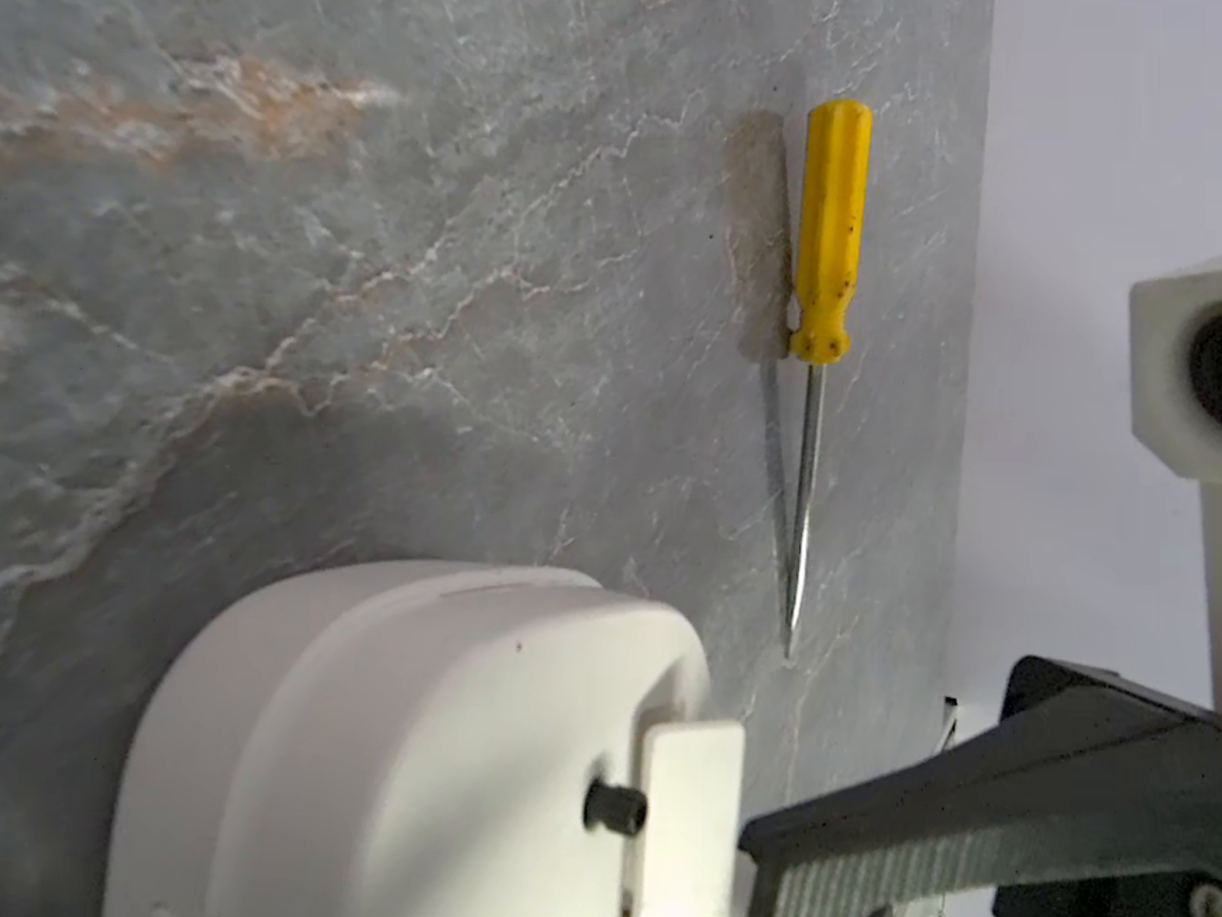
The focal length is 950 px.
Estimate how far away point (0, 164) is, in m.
0.093
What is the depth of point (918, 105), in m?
0.396
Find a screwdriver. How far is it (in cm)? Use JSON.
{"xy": [839, 126], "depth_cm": 25.9}
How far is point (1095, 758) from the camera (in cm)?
13.0
